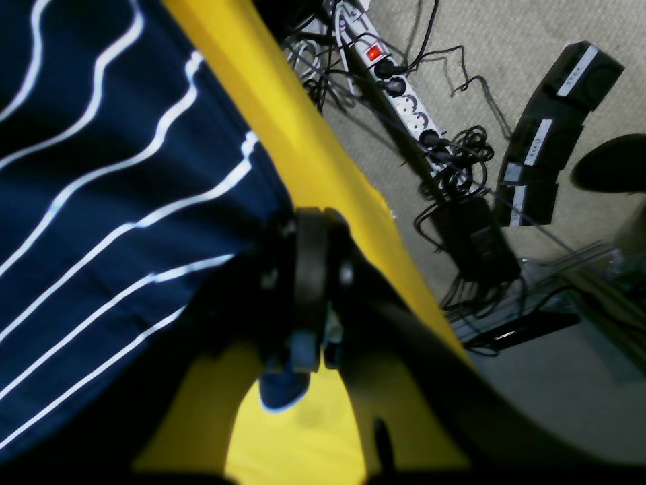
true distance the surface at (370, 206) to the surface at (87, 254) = 14.7cm
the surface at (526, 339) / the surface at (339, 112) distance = 71.0cm
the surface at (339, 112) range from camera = 84.5cm
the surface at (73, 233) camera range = 17.5cm
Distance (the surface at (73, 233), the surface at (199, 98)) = 10.0cm
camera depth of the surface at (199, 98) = 13.8cm
